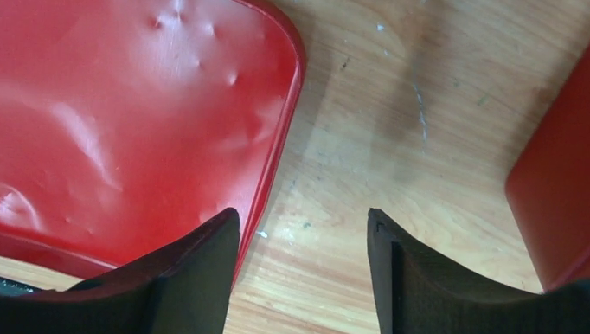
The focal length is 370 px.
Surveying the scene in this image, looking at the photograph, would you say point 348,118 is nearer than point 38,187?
Yes

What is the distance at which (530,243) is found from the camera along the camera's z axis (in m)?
0.129

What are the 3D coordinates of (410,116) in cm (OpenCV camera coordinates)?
(4.5, -2.0, 14.2)

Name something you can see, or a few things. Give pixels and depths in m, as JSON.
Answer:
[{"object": "red lid", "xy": [102, 112], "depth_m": 0.162}]

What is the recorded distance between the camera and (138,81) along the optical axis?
15.0 cm

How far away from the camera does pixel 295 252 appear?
20.4 cm

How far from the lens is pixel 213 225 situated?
0.401ft

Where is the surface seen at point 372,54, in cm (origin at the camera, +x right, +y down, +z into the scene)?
(2.7, -3.9, 13.0)

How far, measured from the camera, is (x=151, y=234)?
20.7cm

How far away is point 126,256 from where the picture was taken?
0.738 feet

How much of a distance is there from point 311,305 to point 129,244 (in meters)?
0.115

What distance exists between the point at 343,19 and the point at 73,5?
9.5cm

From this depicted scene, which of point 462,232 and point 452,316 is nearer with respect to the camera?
point 452,316

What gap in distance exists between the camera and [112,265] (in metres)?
0.232

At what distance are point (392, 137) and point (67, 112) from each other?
138 millimetres

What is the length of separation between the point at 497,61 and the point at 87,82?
0.510 feet

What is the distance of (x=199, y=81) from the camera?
0.146 metres

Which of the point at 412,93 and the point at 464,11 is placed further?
the point at 412,93
